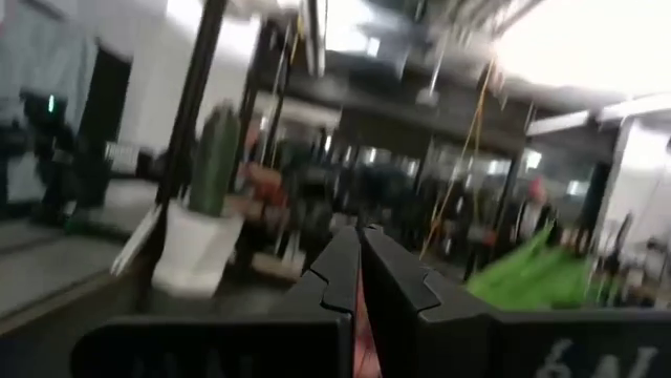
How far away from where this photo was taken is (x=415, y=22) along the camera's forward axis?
11.289 feet

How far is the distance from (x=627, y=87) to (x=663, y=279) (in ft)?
6.25

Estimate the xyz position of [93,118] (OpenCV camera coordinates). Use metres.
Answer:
(-2.389, -0.670, 3.361)

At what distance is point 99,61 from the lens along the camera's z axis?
129.85 inches

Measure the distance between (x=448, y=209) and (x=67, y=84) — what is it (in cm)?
411.9

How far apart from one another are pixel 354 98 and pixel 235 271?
3588mm

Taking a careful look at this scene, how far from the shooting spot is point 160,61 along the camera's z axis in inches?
152.86

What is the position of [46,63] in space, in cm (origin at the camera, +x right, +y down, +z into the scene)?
(-238.7, -101.2, 280.1)

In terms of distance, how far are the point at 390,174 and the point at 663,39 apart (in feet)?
8.74

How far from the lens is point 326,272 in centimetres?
7.3

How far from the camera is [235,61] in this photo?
373.0cm

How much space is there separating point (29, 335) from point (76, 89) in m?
3.55

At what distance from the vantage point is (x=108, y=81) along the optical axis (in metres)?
3.42

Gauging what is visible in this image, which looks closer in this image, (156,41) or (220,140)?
(220,140)

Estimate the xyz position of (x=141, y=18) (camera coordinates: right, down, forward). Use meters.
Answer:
(-2.035, -1.765, 3.564)

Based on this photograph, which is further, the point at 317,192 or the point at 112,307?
the point at 317,192

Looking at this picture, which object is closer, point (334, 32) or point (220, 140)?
point (220, 140)

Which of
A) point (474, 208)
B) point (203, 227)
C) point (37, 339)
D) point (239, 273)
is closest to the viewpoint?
point (37, 339)

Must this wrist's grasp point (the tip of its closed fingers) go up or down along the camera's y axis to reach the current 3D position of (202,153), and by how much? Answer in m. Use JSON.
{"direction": "up", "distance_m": 0.076}

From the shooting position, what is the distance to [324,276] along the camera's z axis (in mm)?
71

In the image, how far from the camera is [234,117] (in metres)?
0.63

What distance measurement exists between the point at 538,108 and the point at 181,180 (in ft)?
14.91

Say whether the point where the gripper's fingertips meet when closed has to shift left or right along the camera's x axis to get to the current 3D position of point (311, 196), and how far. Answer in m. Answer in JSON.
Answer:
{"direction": "left", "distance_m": 0.051}

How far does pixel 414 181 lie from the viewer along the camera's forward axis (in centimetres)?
410.3

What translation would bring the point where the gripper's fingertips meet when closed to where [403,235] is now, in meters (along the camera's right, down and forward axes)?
(0.827, 0.584, 3.983)

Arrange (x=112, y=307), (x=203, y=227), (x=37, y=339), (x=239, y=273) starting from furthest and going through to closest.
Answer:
(x=239, y=273) → (x=203, y=227) → (x=112, y=307) → (x=37, y=339)

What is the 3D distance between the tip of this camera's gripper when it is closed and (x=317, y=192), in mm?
534
